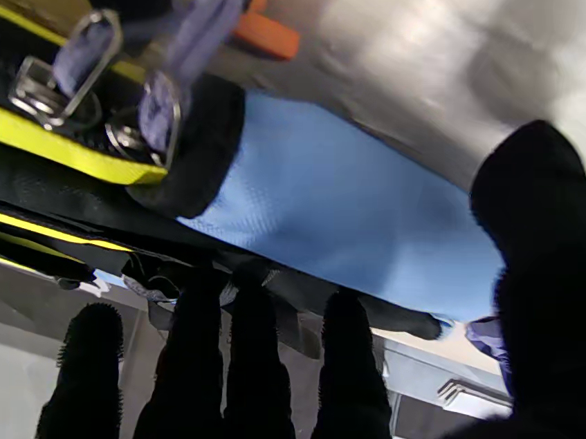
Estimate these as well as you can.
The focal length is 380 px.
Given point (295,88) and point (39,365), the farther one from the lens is point (39,365).
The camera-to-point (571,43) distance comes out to 7.6 centimeters.
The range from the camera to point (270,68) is 10.2 centimeters.
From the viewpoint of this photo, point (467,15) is 7.5 centimeters away.
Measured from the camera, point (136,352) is 49.0 centimeters away.
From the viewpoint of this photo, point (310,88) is 10.7 centimeters away.
